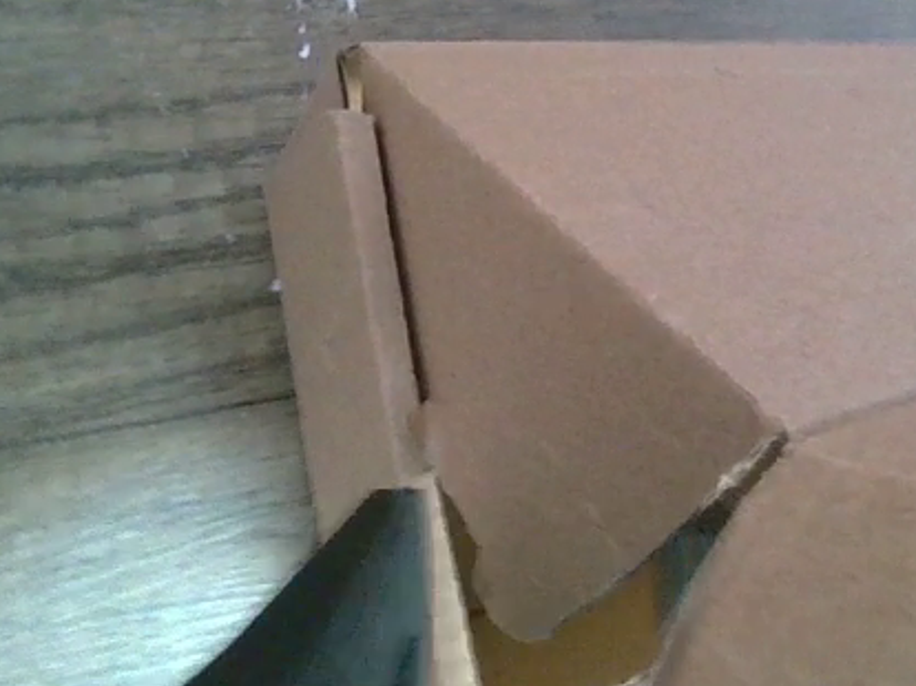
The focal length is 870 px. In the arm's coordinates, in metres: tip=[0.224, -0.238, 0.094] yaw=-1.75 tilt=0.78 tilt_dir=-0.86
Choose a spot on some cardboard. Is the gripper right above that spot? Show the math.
Cardboard: pixel (653, 268)
Going straight down, the gripper lands at: (543, 538)
Error right in the picture ≈ 0.004 m
Error up in the picture ≈ 0.029 m
Picture right, in the arm's axes = (cos(yaw), sin(yaw)) = (cos(-1.75), sin(-1.75)) = (-0.178, -0.984)
Picture up, in the arm's axes = (-sin(yaw), cos(yaw)) = (0.984, -0.178)
Move = error right × picture right + error up × picture up = 0.004 × (-0.178, -0.984) + 0.029 × (0.984, -0.178) = (0.028, -0.009) m
New position = tip + move = (0.224, -0.238) + (0.028, -0.009) = (0.252, -0.247) m
Length of the move = √(0.028² + (-0.009)²) = 0.029 m
Lined up (within 0.02 m)? 0.029 ≥ 0.02, so no
